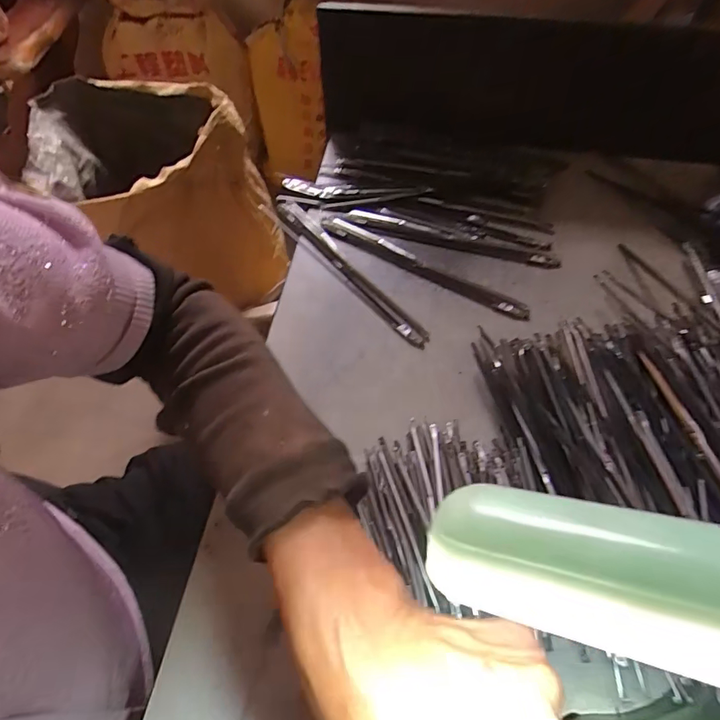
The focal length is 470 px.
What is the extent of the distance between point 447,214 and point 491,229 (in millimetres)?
41

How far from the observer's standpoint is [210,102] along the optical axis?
2.293 ft

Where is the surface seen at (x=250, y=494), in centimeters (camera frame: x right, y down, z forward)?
(-4.7, 5.8, 20.3)

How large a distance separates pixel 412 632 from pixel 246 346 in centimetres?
15.4

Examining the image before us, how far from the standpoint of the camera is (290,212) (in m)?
0.424

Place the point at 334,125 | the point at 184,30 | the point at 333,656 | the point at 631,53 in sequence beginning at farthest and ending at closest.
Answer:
the point at 184,30 > the point at 334,125 > the point at 631,53 > the point at 333,656

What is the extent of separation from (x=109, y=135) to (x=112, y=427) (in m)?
0.660

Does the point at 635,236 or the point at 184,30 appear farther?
the point at 184,30

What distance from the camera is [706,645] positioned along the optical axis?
0.213ft

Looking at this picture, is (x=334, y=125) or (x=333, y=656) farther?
(x=334, y=125)

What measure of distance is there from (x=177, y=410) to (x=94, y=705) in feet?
0.519

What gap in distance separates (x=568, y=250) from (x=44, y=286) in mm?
370

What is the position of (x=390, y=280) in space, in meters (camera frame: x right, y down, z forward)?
(0.025, -0.065, 0.385)

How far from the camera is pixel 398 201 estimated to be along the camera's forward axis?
42.3 cm

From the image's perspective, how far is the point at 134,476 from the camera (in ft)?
1.462

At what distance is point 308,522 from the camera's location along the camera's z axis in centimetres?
19.9

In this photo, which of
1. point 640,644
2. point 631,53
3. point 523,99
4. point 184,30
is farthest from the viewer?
point 184,30

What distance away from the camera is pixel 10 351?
7.40 inches

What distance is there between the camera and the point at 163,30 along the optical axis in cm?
112.7

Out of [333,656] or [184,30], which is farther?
[184,30]

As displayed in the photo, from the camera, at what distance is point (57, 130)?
0.678 meters

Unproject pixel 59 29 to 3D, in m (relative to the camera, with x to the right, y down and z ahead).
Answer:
(-0.631, -0.693, 0.983)

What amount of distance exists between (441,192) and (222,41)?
3.543ft
